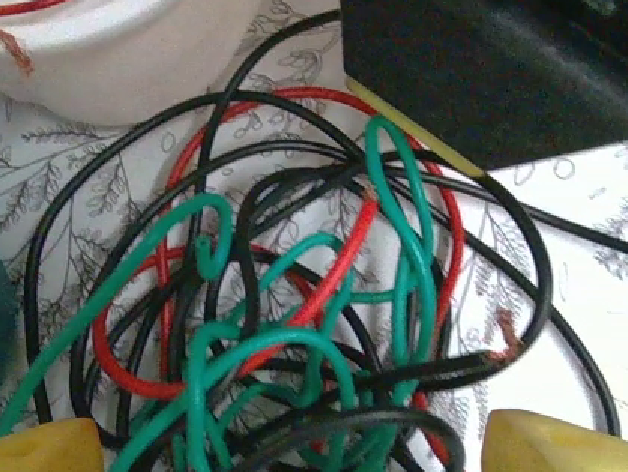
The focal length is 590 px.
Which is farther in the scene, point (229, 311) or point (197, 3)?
point (229, 311)

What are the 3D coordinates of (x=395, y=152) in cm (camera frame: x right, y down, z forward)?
(2.3, -2.4, 17.0)

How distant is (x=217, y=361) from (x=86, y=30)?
75 millimetres

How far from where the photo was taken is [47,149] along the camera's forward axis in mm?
181

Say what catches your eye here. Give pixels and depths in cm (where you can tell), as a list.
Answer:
- cables (290, 320)
- white bin (140, 35): 12.3 cm

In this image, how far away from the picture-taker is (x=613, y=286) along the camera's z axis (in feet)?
0.539

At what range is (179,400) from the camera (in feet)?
0.427

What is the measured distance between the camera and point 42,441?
0.081 metres

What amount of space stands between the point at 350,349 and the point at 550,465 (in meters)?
0.085

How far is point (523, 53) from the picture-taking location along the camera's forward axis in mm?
85

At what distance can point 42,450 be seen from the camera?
0.254ft

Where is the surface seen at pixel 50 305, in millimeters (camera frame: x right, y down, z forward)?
(-78, 21, 168)

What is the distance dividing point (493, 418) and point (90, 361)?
0.115 m

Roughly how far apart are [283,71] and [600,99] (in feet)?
0.385

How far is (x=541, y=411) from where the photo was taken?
0.513 ft

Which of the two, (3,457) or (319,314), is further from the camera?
(319,314)

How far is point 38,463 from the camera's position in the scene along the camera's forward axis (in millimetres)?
74
